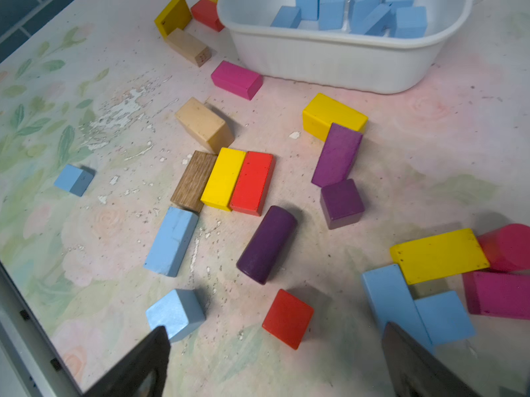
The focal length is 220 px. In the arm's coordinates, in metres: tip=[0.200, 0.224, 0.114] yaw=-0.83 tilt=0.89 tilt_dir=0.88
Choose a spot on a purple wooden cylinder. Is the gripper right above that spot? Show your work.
Purple wooden cylinder: pixel (257, 261)
Where the gripper would land: (289, 324)
Gap right in the picture ≈ -0.025 m
Gap up in the picture ≈ 0.043 m
Picture right, in the arm's axes = (cos(yaw), sin(yaw)) = (cos(-0.83), sin(-0.83)) = (0.675, -0.738)
Picture up, in the arm's axes = (-sin(yaw), cos(yaw)) = (0.738, 0.675)
Move = gap right × picture right + gap up × picture up = -0.025 × (0.675, -0.738) + 0.043 × (0.738, 0.675) = (0.015, 0.047) m
Goal = tip + move = (0.200, 0.224) + (0.015, 0.047) = (0.215, 0.271) m
Distance to move = √(0.015² + 0.047²) = 0.049 m
Lined up (within 0.02 m)? 0.049 ≥ 0.02, so no
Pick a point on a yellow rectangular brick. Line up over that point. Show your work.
Yellow rectangular brick: pixel (449, 254)
Where the gripper would land: (289, 324)
Gap right in the picture ≈ 0.124 m
Gap up in the picture ≈ 0.047 m
Picture right, in the arm's axes = (cos(yaw), sin(yaw)) = (cos(-0.83), sin(-0.83)) = (0.675, -0.738)
Picture up, in the arm's axes = (-sin(yaw), cos(yaw)) = (0.738, 0.675)
Move = gap right × picture right + gap up × picture up = 0.124 × (0.675, -0.738) + 0.047 × (0.738, 0.675) = (0.118, -0.060) m
Goal = tip + move = (0.200, 0.224) + (0.118, -0.060) = (0.318, 0.164) m
Distance to move = √(0.118² + (-0.060)²) = 0.132 m
Lined up before moving (within 0.02 m)? 0.132 ≥ 0.02, so no
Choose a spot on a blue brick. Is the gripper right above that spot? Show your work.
Blue brick: pixel (164, 259)
Where the gripper would land: (289, 324)
Gap right in the picture ≈ -0.118 m
Gap up in the picture ≈ 0.049 m
Picture right, in the arm's axes = (cos(yaw), sin(yaw)) = (cos(-0.83), sin(-0.83)) = (0.675, -0.738)
Picture up, in the arm's axes = (-sin(yaw), cos(yaw)) = (0.738, 0.675)
Move = gap right × picture right + gap up × picture up = -0.118 × (0.675, -0.738) + 0.049 × (0.738, 0.675) = (-0.043, 0.120) m
Goal = tip + move = (0.200, 0.224) + (-0.043, 0.120) = (0.157, 0.344) m
Distance to move = √((-0.043)² + 0.120²) = 0.127 m
Lined up (within 0.02 m)? 0.127 ≥ 0.02, so no
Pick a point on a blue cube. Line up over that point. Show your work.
Blue cube: pixel (73, 179)
Where the gripper would land: (289, 324)
Gap right in the picture ≈ -0.253 m
Gap up in the picture ≈ 0.139 m
Picture right, in the arm's axes = (cos(yaw), sin(yaw)) = (cos(-0.83), sin(-0.83)) = (0.675, -0.738)
Picture up, in the arm's axes = (-sin(yaw), cos(yaw)) = (0.738, 0.675)
Move = gap right × picture right + gap up × picture up = -0.253 × (0.675, -0.738) + 0.139 × (0.738, 0.675) = (-0.068, 0.281) m
Goal = tip + move = (0.200, 0.224) + (-0.068, 0.281) = (0.132, 0.505) m
Distance to move = √((-0.068)² + 0.281²) = 0.289 m
Lined up before moving (within 0.02 m)? 0.289 ≥ 0.02, so no
